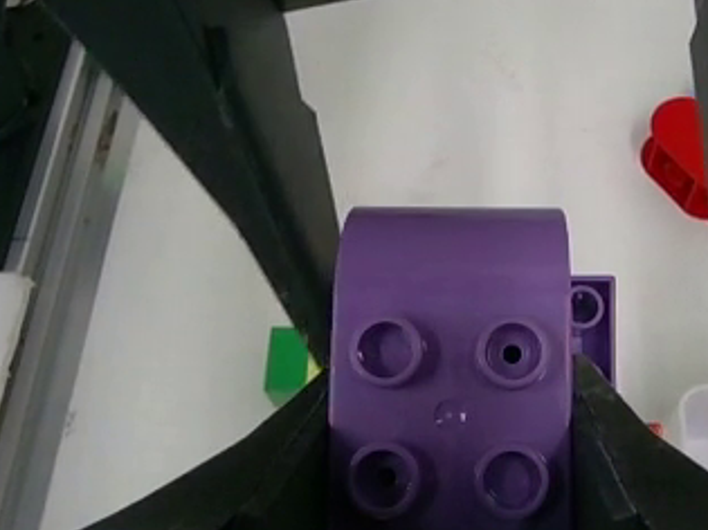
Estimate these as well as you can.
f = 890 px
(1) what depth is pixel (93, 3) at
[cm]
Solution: 12.8
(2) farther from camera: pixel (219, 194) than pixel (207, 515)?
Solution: Yes.
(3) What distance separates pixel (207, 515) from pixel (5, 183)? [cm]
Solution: 45.9
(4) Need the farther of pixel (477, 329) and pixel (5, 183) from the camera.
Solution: pixel (5, 183)
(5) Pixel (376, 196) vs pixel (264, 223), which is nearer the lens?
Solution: pixel (264, 223)
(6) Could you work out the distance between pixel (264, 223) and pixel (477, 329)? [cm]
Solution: 5.0
